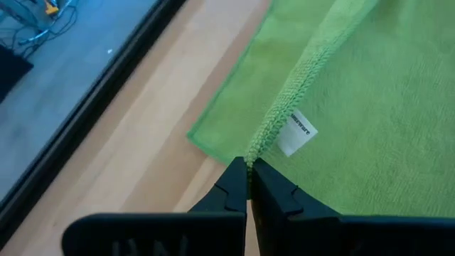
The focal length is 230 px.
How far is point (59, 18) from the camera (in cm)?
231.9
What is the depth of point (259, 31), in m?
0.226
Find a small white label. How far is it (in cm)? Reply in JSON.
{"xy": [296, 133], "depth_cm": 17.3}
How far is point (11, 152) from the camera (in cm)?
176.1
